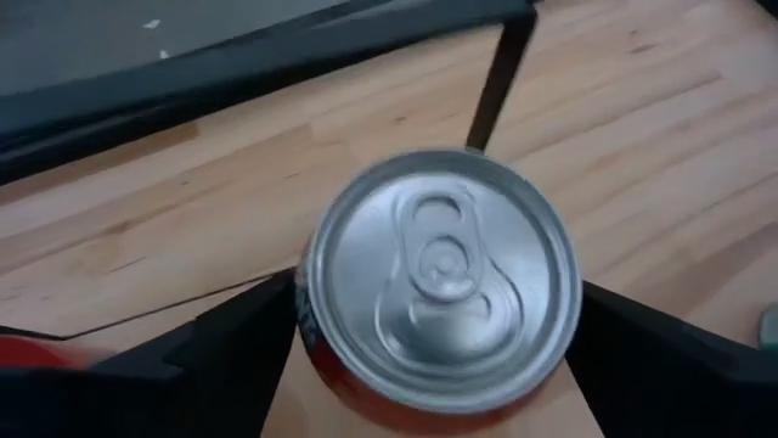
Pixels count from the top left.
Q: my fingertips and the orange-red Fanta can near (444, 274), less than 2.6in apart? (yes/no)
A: Yes.
